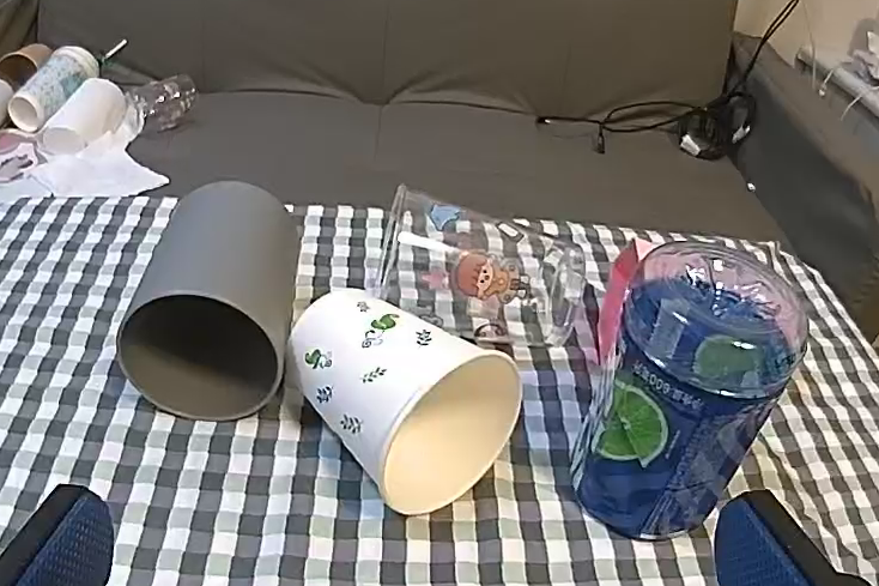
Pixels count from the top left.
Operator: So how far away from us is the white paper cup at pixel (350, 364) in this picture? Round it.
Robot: 28 centimetres.
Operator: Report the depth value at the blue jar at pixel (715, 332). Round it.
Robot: 24 centimetres.
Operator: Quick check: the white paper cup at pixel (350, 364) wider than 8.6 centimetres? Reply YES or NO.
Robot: NO.
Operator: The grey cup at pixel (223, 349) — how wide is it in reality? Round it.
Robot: 7 centimetres.
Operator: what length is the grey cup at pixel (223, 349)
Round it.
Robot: 11 centimetres.
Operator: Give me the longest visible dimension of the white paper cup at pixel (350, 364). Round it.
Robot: 9 centimetres.
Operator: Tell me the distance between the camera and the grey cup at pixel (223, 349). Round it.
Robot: 35 centimetres.
